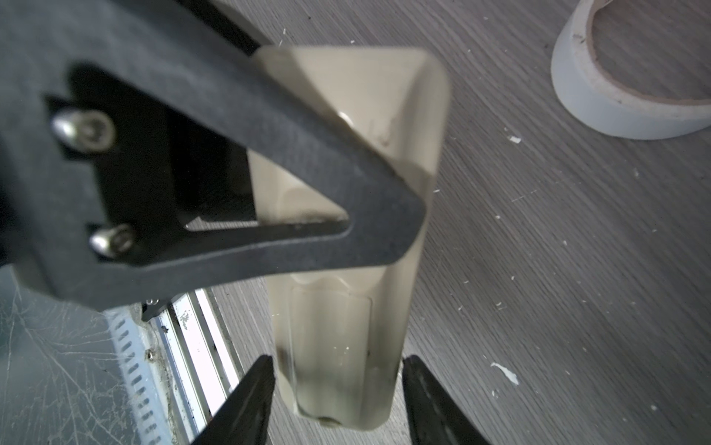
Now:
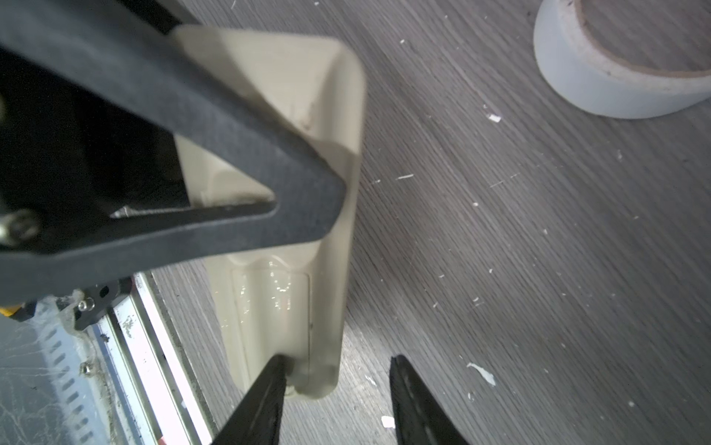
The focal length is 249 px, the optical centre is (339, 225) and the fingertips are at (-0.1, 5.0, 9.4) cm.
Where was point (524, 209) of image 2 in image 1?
[544, 222]
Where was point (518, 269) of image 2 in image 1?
[539, 277]
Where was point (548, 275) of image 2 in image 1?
[568, 283]
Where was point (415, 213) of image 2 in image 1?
[441, 225]
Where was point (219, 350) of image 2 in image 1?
[263, 343]
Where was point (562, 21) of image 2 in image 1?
[575, 57]
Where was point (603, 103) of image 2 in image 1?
[618, 126]
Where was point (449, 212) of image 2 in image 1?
[472, 224]
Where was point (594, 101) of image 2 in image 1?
[610, 124]
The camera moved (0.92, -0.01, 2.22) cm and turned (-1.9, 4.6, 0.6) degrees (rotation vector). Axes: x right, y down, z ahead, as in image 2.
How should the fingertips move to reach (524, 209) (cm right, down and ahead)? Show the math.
Match in image 1: (544, 222)
Lens distortion: small
Corrected for the turn = (544, 222) rotated by (1.9, -4.6, -0.6) degrees = (513, 212)
Shift in x = 513 − 524 = -11 px
Pixels from centre = 513 − 339 = 174 px
Depth = (focal length × move right − pixels from centre × move ahead) / shift = (249 × 0.92 − 174 × 2.22) / (-11) = (229.08 − 386.28) / (-11) = -157.2 / (-11) = 14.3 cm
Right of the camera = (x − centre x) × depth / focal length = (524 − 339) × 14.3 / 249 = 10.6 cm
Down from the camera = (y − centre y) × depth / focal length = (209 − 225) × 14.3 / 249 = -0.9 cm
From the fingertips = (right, down, depth) − fingertips = (10.6, -0.9, 14.3) − (-0.1, 5.0, 9.4) = (10.7, -5.9, 4.9) cm
Between the fingers? no
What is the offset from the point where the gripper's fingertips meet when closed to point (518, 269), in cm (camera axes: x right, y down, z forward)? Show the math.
Match in image 1: (539, 277)
Lens distortion: small
Corrected for the turn = (539, 277) rotated by (1.9, -4.6, -0.6) degrees = (507, 264)
Shift in x = 507 − 518 = -11 px
Pixels from centre = 507 − 339 = 168 px
Depth = (focal length × move right − pixels from centre × move ahead) / shift = (249 × 0.92 − 168 × 2.22) / (-11) = (229.08 − 372.96) / (-11) = -143.88 / (-11) = 13.1 cm
Right of the camera = (x − centre x) × depth / focal length = (518 − 339) × 13.1 / 249 = 9.4 cm
Down from the camera = (y − centre y) × depth / focal length = (269 − 225) × 13.1 / 249 = 2.3 cm
From the fingertips = (right, down, depth) − fingertips = (9.4, 2.3, 13.1) − (-0.1, 5.0, 9.4) = (9.5, -2.7, 3.7) cm
Between the fingers? no
